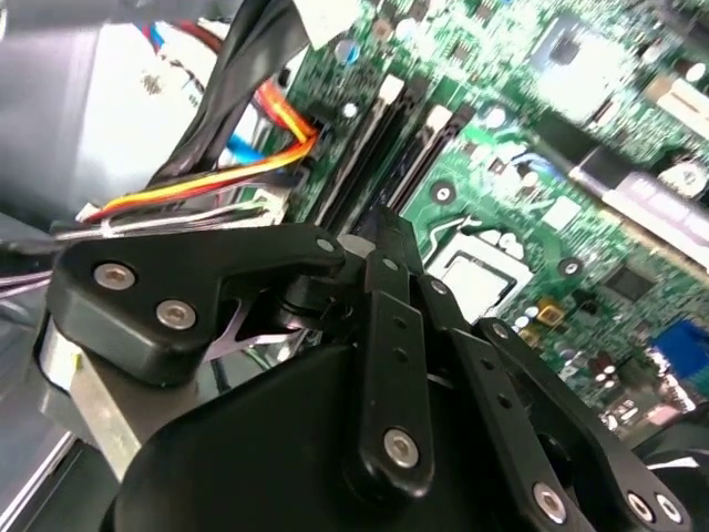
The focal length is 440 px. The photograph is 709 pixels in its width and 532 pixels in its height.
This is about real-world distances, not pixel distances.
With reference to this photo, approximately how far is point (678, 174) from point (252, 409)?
196 millimetres

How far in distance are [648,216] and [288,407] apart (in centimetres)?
11.3

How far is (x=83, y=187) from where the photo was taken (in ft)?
0.761

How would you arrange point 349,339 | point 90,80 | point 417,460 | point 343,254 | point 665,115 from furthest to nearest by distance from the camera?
1. point 90,80
2. point 665,115
3. point 343,254
4. point 349,339
5. point 417,460

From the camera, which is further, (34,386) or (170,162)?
(170,162)

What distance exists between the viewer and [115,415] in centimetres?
6.5

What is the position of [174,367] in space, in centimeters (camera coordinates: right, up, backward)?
(-2.8, -1.7, -6.9)

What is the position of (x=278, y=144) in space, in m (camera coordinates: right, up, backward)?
(-0.032, 0.051, -0.190)

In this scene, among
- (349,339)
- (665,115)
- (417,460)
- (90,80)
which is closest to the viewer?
(417,460)

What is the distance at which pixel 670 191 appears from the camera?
0.395 feet

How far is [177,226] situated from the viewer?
16.2 cm

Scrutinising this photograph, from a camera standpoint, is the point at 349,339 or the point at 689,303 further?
the point at 689,303

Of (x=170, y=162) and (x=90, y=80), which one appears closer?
(x=170, y=162)

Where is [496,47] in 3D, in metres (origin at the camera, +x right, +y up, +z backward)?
(0.055, 0.082, -0.166)

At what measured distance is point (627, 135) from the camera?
0.179 meters

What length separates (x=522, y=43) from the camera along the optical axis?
0.165m

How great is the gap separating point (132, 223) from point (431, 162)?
0.394ft

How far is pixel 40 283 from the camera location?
162mm

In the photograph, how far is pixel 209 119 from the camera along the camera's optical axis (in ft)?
0.404

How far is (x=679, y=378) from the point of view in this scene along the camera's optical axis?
21.7 centimetres

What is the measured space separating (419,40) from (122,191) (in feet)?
0.551

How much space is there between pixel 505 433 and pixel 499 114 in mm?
141

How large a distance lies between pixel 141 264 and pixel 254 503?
46 millimetres
